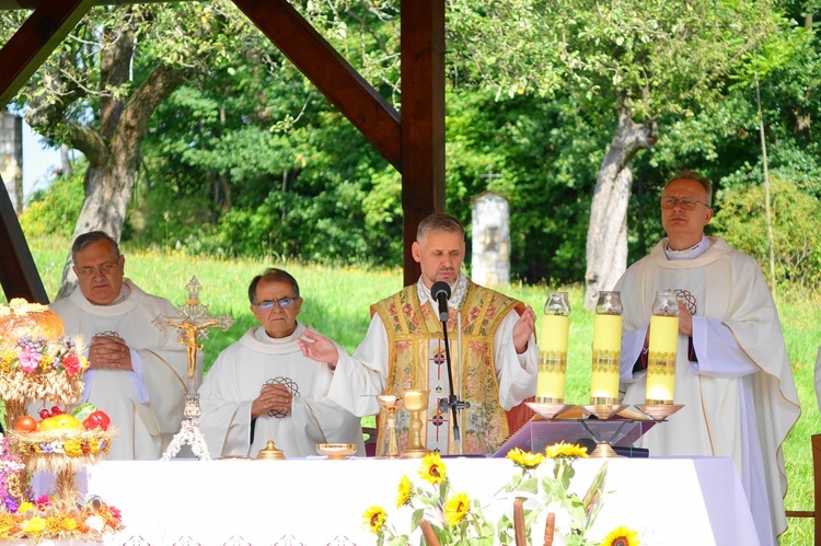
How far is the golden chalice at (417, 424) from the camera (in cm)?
715.8
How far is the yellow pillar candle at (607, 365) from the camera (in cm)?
668.2
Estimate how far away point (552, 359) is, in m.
6.69
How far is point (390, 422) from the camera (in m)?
7.32
